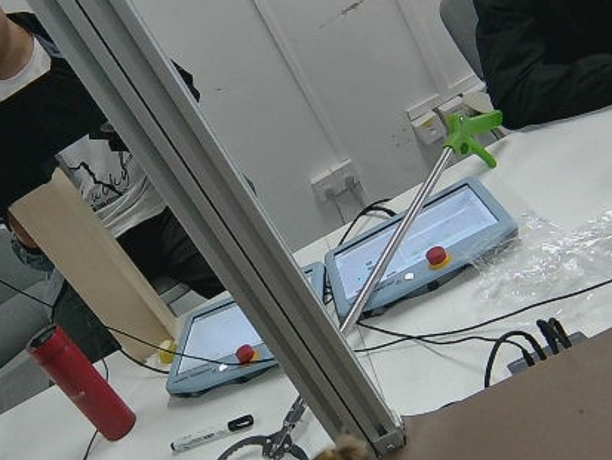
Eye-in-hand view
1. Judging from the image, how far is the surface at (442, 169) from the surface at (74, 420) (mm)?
823 mm
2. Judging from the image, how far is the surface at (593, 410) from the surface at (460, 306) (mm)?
372 mm
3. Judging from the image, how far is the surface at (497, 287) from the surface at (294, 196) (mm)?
1727 mm
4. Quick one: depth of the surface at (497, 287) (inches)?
37.2 in
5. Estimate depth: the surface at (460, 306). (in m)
0.983 m
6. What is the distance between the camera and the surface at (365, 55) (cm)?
246.2 cm
